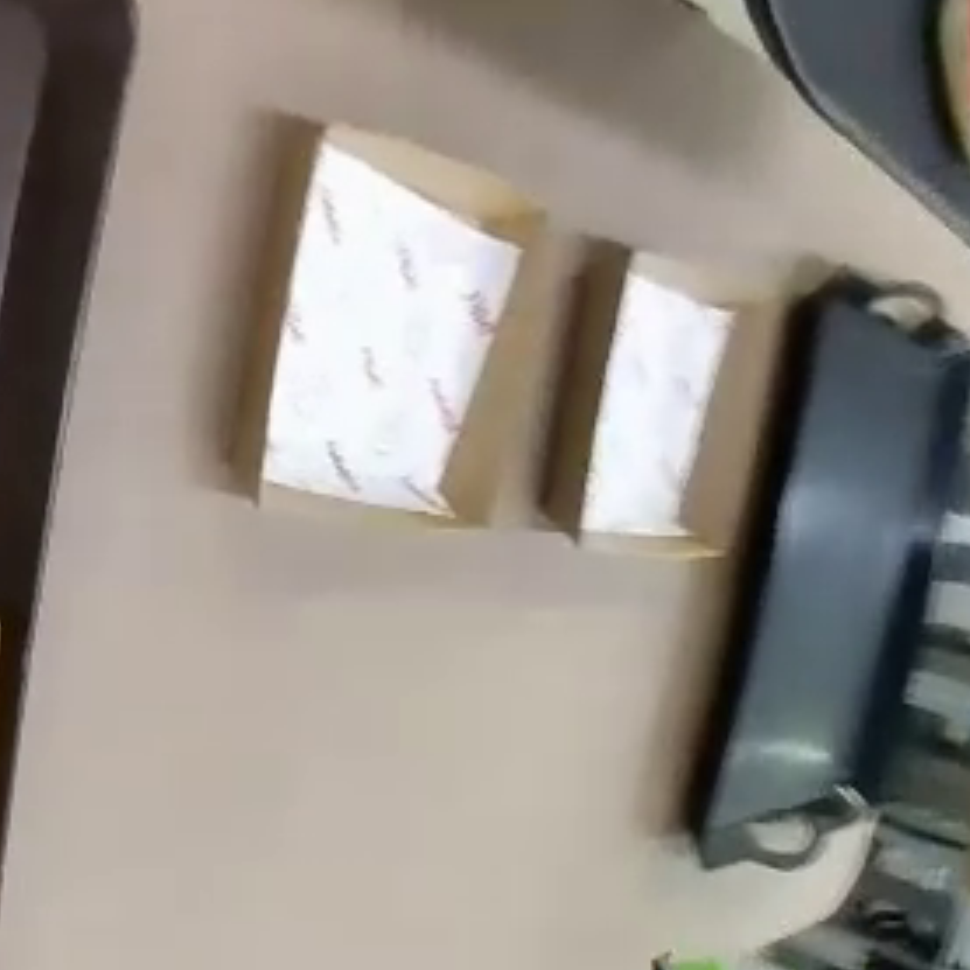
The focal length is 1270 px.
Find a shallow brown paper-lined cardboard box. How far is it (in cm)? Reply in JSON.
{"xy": [488, 201], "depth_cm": 51.0}
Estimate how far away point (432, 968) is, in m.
0.648
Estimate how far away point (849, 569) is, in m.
0.846
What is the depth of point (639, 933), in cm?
78.8
